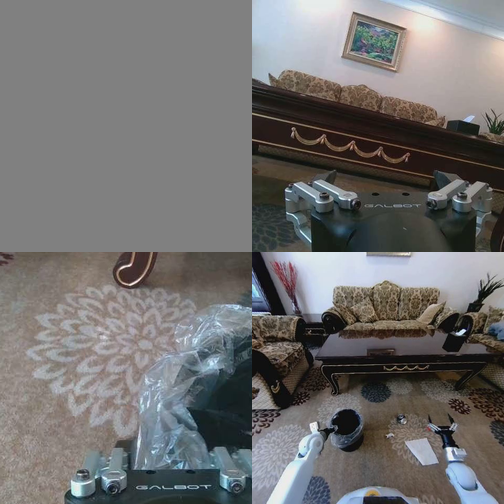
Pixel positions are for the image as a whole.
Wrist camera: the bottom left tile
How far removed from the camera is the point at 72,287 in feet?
2.16

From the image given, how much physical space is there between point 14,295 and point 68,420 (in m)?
0.33

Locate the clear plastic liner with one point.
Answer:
(185, 395)

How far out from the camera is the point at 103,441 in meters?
0.42

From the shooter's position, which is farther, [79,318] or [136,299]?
[136,299]

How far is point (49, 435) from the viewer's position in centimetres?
41.9

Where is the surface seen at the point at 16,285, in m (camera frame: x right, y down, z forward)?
(-0.241, -0.206, 0.630)

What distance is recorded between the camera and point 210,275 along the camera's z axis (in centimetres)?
79.4

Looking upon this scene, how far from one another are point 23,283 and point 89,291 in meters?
0.15

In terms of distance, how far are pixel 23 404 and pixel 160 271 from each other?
1.747 ft

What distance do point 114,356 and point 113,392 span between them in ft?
0.28

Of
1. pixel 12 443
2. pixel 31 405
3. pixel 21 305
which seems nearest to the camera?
pixel 12 443

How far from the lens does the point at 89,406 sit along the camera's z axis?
46.1 cm

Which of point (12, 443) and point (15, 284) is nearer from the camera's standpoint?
point (12, 443)

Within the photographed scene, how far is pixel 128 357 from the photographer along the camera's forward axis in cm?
54.4

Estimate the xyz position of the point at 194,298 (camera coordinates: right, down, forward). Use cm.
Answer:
(18.1, -20.9, 70.8)

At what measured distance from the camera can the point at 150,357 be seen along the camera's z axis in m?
0.55

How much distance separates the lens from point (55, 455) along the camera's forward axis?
40.1 cm
